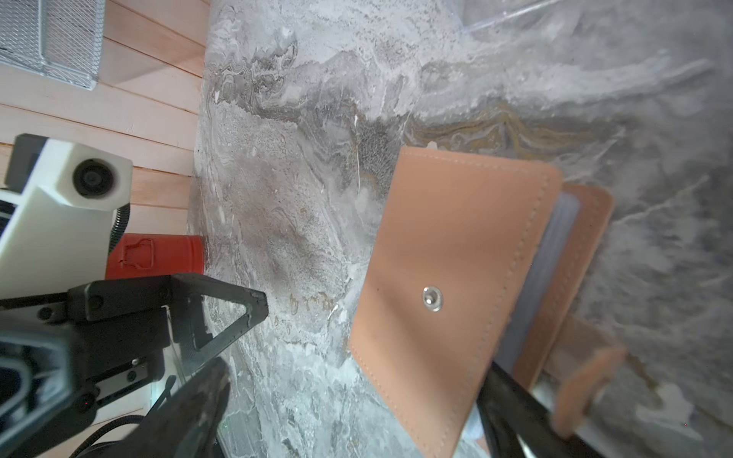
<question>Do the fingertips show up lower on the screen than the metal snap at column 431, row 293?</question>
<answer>Yes</answer>
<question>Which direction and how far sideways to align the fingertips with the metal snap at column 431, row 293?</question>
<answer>34 millimeters right</answer>
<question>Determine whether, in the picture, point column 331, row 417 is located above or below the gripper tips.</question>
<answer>Below</answer>
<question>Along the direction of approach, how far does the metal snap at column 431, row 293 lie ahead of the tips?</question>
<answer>Roughly 17 millimeters</answer>
